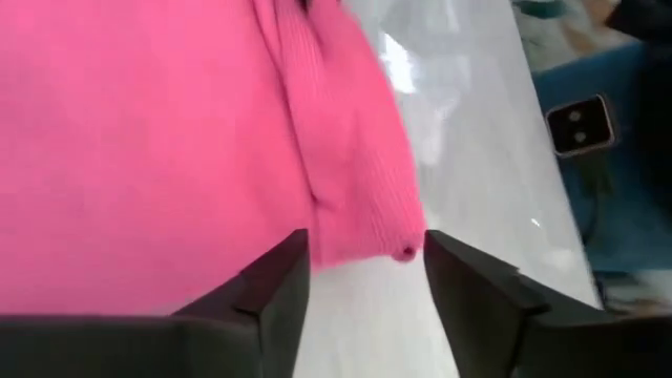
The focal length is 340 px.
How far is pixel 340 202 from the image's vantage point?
0.137 metres

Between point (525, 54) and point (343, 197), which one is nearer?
point (343, 197)

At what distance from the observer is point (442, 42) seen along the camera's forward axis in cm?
23.9

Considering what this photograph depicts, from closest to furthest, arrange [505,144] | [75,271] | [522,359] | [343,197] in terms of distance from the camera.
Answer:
1. [522,359]
2. [75,271]
3. [343,197]
4. [505,144]

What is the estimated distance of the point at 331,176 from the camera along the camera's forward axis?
0.137 metres

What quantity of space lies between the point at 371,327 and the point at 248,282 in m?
0.104

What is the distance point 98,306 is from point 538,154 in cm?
30.5

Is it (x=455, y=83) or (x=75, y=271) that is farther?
(x=455, y=83)

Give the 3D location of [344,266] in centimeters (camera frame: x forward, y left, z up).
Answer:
(15.5, -0.3, -3.3)

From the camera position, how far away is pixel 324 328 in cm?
14.3

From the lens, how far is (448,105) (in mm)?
227

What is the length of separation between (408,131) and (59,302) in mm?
173

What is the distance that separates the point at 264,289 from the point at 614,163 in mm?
322

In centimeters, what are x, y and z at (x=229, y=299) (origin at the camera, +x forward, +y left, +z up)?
(6.2, 2.0, -2.0)

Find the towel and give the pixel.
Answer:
[357,200]

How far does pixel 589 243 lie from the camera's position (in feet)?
0.993

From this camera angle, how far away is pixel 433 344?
175 millimetres

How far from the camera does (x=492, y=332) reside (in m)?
0.069
